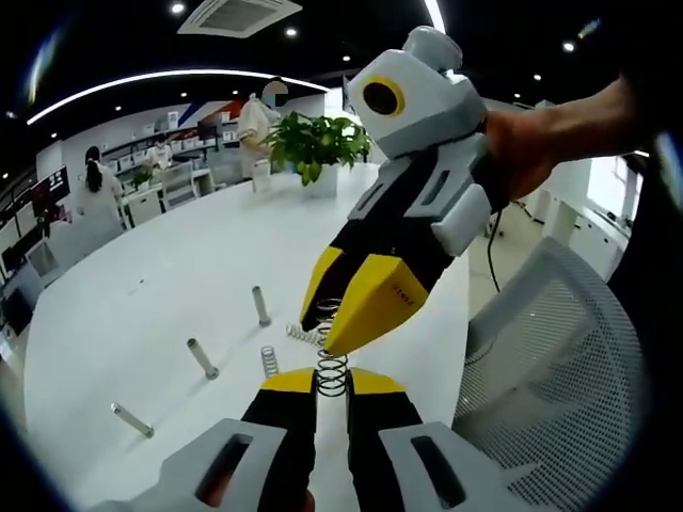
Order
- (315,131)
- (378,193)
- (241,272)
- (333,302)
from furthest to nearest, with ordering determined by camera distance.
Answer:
(315,131), (241,272), (378,193), (333,302)

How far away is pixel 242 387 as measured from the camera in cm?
20.2

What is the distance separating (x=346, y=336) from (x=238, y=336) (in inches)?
8.90

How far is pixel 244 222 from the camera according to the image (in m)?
0.62

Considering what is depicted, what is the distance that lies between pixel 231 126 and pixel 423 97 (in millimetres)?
6030

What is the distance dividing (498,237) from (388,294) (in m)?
3.15

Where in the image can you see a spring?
[331,362]

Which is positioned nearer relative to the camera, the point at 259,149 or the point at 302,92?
the point at 259,149

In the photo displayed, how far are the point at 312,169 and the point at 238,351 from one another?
2.092 ft

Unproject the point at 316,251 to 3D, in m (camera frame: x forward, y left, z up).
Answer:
(0.454, 0.039, 0.030)

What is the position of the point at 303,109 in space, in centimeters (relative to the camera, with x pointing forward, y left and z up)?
(532.1, 92.4, 451.5)

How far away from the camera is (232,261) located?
42.5cm

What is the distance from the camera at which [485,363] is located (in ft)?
0.75

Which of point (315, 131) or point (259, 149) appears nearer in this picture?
point (315, 131)

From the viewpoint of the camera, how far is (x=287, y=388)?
3.14 inches

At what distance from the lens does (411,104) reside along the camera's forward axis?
94mm

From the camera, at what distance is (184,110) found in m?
3.62

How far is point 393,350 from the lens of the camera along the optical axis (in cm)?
24.6
